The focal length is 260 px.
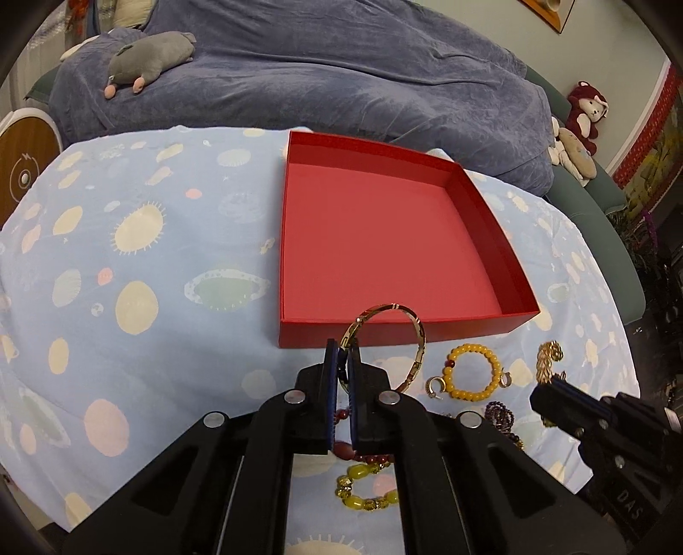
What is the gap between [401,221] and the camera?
0.964ft

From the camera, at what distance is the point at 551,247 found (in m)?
0.378

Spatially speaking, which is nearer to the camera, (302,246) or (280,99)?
(302,246)

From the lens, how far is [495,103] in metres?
0.898

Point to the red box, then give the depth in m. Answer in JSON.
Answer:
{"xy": [299, 188], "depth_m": 0.285}

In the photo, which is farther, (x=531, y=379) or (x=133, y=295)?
(x=531, y=379)

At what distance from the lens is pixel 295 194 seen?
0.910ft

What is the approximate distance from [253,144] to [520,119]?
1.289 metres

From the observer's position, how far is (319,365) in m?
0.101

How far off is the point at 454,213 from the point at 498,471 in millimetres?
339

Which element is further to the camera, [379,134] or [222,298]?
[379,134]

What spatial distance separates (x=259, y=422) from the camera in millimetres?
66

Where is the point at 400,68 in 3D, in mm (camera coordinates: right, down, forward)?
(258, -923, 874)

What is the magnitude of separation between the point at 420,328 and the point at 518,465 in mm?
102

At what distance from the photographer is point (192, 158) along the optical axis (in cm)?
28.0

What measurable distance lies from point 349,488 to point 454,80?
1.417 meters

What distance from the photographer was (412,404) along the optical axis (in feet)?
0.245

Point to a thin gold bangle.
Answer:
[421, 342]

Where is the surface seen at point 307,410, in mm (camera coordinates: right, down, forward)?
(-11, 42, 76)
